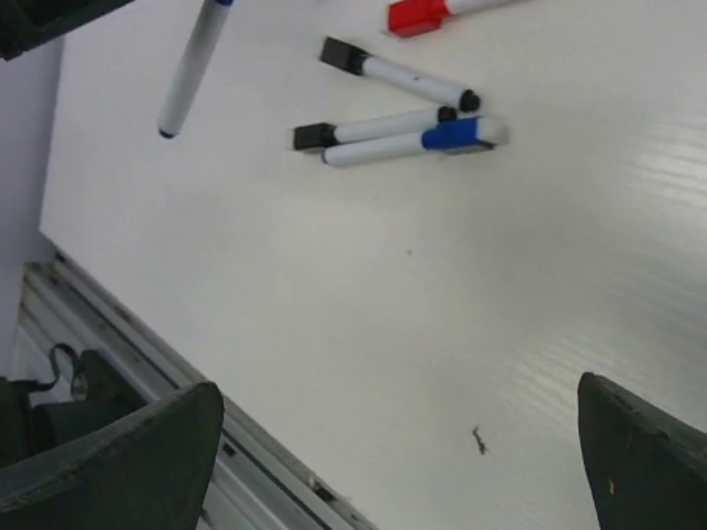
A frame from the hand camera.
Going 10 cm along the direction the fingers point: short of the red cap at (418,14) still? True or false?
true

